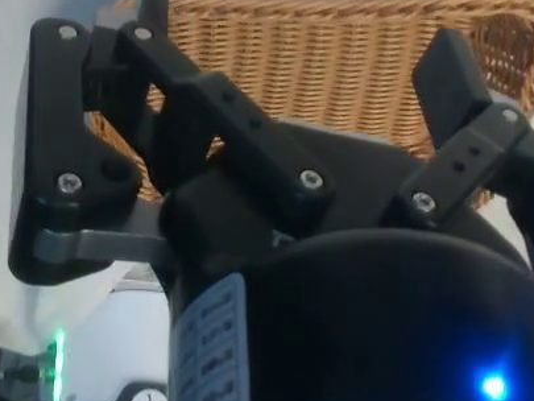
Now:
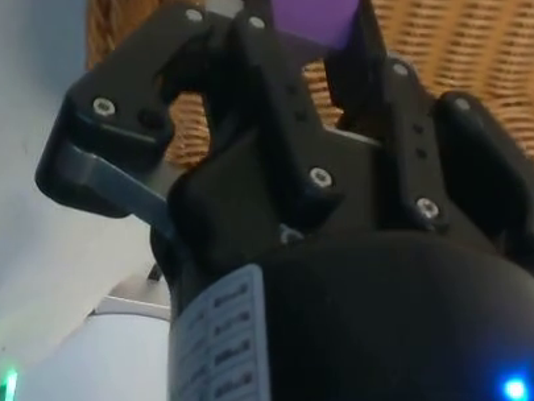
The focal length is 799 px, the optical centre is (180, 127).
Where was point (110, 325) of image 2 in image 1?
[128, 299]
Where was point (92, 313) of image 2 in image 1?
[112, 291]
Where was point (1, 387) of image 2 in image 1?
[53, 342]
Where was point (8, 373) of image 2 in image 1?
[57, 333]
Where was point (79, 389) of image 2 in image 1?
[103, 344]
